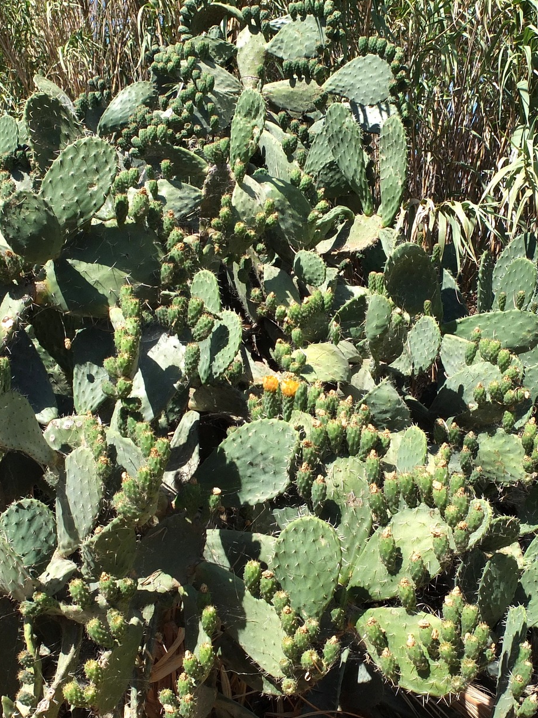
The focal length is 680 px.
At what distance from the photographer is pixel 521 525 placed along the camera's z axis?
2.25 m

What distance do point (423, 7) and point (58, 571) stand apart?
3.54 metres

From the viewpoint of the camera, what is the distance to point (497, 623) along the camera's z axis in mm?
2125

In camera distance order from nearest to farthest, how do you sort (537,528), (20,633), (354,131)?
(20,633) → (537,528) → (354,131)

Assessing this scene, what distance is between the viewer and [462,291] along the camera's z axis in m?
3.58

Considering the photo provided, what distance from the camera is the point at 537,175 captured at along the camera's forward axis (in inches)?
122

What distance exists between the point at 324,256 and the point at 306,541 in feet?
5.25

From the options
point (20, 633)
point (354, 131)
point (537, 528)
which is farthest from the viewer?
point (354, 131)

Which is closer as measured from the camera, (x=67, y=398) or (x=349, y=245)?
(x=67, y=398)

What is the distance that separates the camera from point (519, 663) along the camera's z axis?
5.51ft

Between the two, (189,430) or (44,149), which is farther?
(44,149)

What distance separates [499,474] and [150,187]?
4.96 ft

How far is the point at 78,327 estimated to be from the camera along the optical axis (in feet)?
7.07

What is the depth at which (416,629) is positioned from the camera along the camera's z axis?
1620 mm

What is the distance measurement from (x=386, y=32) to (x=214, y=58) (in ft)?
2.91

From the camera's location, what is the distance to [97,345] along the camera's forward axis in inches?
79.1

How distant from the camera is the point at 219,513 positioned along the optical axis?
7.00 feet

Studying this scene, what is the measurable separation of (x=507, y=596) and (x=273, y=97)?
252cm

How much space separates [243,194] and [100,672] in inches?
68.0

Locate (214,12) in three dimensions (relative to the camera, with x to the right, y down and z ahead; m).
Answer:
(-0.29, -1.84, 3.65)

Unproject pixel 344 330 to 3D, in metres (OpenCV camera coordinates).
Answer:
(0.27, -0.11, 2.50)

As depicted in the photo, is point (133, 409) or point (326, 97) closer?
point (133, 409)

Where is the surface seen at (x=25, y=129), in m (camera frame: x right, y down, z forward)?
(-0.97, -0.91, 2.74)
